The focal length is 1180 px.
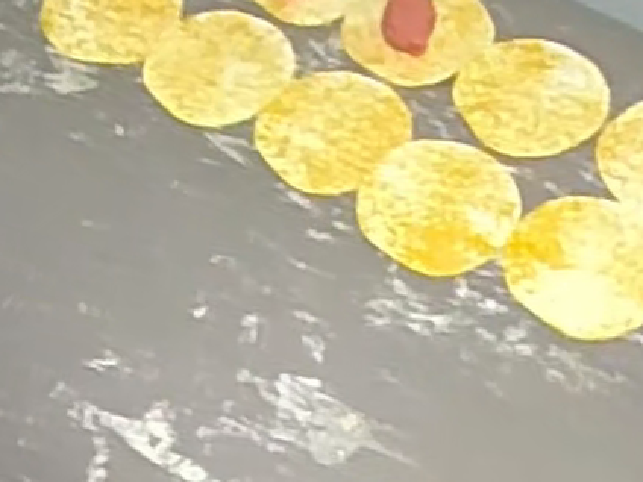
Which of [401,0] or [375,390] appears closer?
[375,390]

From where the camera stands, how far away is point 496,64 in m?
0.679

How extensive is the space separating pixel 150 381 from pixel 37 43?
237 millimetres

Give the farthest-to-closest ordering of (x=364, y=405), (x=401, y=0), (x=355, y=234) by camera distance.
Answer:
(x=401, y=0)
(x=355, y=234)
(x=364, y=405)

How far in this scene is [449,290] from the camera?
0.596 metres

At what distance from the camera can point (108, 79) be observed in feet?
2.225

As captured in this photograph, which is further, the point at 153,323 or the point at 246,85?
the point at 246,85

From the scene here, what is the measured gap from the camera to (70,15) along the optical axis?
2.296 ft

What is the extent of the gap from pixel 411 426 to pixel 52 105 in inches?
10.95

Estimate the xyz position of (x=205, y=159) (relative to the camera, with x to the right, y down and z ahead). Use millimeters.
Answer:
(-63, -44, 644)

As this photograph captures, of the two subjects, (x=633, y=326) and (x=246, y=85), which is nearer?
(x=633, y=326)

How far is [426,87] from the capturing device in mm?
673

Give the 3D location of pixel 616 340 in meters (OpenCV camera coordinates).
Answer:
(0.145, 0.049, 0.579)

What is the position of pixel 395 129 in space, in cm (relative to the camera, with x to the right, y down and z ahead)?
(4.1, -6.1, 65.4)

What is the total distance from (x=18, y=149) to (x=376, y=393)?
243mm

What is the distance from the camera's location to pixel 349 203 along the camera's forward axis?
2.053 feet

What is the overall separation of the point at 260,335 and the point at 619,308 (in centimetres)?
18.0

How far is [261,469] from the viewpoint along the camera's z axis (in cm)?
53.9

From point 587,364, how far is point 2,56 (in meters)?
0.373

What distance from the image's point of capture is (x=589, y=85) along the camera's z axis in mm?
669

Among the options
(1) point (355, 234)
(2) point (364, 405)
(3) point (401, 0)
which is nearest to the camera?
(2) point (364, 405)

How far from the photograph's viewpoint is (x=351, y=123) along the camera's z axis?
65.5cm

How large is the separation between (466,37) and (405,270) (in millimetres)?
170
